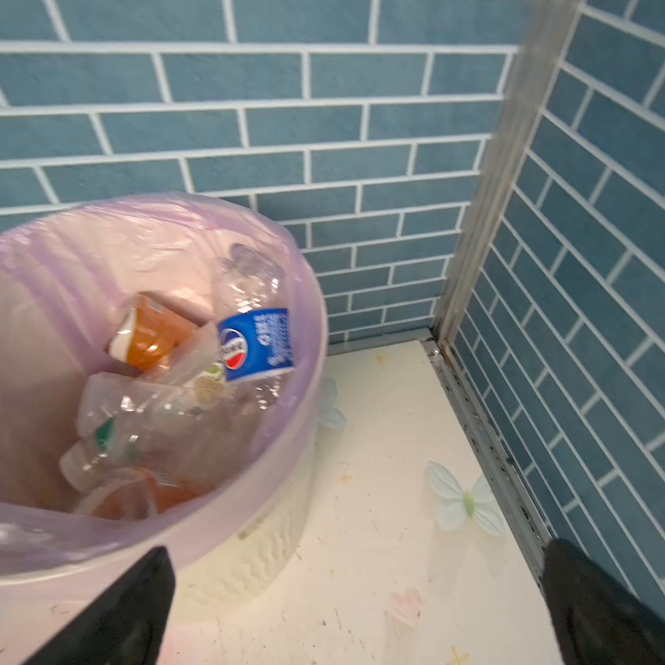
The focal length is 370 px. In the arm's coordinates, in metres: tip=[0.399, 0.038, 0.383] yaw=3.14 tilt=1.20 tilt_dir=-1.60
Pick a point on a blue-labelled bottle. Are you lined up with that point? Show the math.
Blue-labelled bottle: pixel (257, 345)
Going straight down, the gripper lands: below the image
Gap right in the image ~ -0.062 m
Gap up in the image ~ 0.154 m
Image right, in the arm's axes = (cos(yaw), sin(yaw)) = (cos(3.14), sin(3.14)) = (-1.000, 0.002)
Image up, in the arm's axes = (-sin(yaw), cos(yaw)) = (-0.002, -1.000)
Move = gap right * image right + gap up * image up = -0.062 * (-1.000, 0.002) + 0.154 * (-0.002, -1.000) = (0.062, -0.154) m
Goal = tip + move = (0.399, 0.038) + (0.062, -0.154) = (0.461, -0.116) m
Length of the move = sqrt(0.062**2 + (-0.154)**2) = 0.166 m
Lined up (within 0.02 m)? 0.166 >= 0.02, so no
